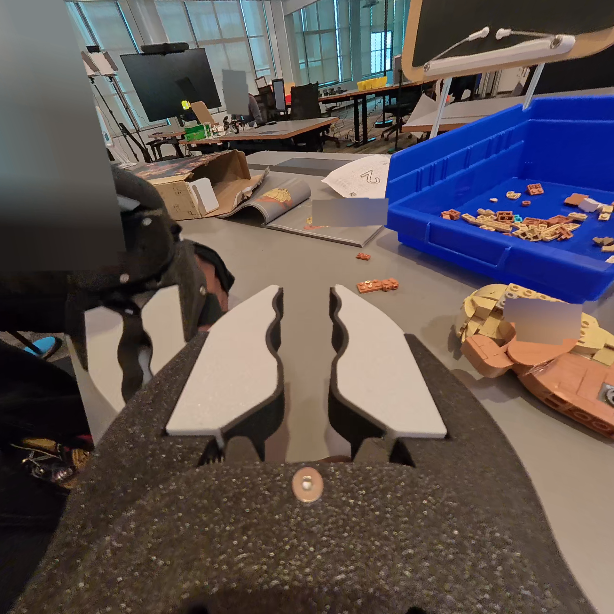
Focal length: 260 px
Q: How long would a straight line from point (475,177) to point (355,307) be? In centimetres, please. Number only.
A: 38.3
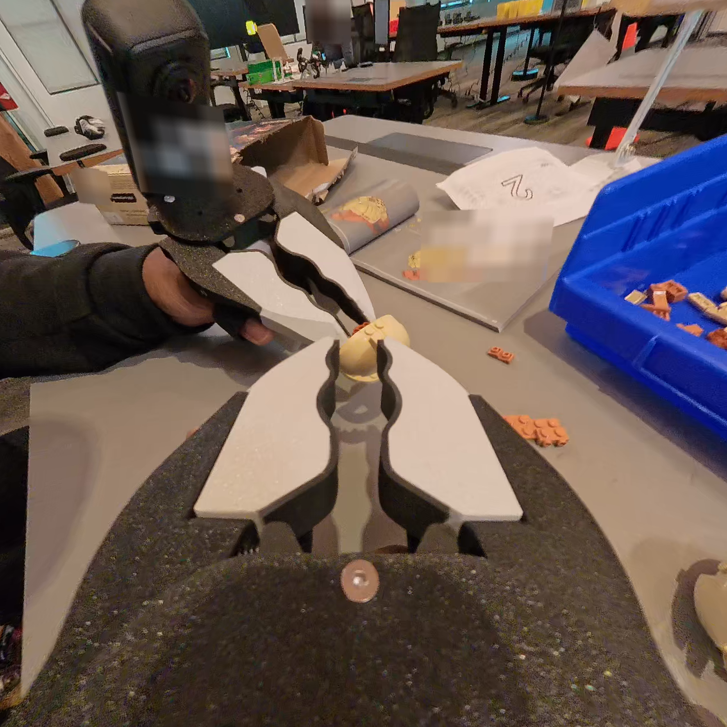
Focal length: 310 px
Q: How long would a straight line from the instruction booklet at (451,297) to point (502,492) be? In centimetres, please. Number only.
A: 23.9
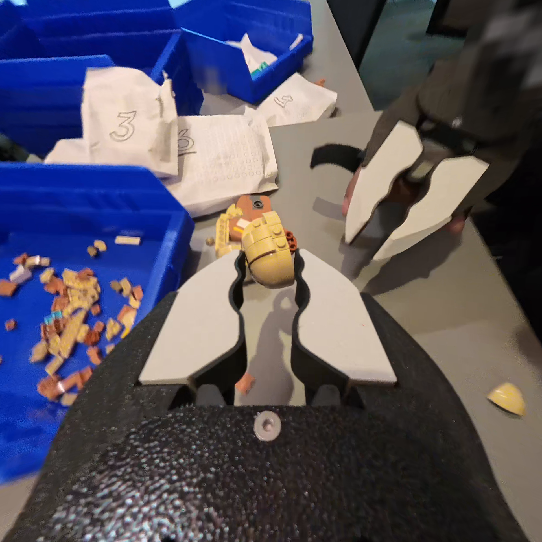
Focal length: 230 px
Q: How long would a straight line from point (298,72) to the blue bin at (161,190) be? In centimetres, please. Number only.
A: 55.6
